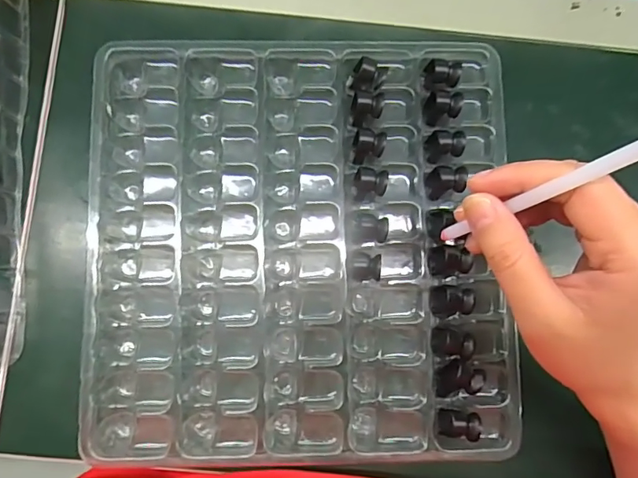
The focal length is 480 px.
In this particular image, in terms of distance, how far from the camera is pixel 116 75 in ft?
1.03

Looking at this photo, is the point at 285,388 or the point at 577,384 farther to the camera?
the point at 285,388

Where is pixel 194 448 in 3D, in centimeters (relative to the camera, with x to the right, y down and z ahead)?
(-7.6, 12.8, 29.1)

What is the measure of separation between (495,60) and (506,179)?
0.435 feet

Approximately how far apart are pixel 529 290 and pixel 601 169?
5.5cm

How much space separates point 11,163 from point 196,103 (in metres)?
0.13

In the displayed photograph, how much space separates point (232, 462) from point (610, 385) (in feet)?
0.65

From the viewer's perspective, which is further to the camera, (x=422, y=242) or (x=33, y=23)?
(x=33, y=23)

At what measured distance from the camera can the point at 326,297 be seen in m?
0.29

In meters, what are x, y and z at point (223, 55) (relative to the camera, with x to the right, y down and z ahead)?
(-0.060, -0.115, 0.299)

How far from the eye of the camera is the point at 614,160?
0.17 metres

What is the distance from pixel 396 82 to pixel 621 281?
0.18m

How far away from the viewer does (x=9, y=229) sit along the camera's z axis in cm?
30.8

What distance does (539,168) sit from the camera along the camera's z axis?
19.6cm

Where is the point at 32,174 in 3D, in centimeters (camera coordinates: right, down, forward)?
(-18.7, -4.2, 31.3)

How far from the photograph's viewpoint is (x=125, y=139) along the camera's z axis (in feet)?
1.02

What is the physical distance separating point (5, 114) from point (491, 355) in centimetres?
34.9

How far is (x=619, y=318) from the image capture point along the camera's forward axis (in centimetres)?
18.7

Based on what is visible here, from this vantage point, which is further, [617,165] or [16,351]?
[16,351]

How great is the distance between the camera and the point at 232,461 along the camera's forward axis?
0.27 metres

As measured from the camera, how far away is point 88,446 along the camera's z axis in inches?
10.50

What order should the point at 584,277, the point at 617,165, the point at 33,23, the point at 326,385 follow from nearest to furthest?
1. the point at 617,165
2. the point at 584,277
3. the point at 326,385
4. the point at 33,23

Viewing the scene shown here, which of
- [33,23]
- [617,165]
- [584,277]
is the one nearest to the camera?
[617,165]
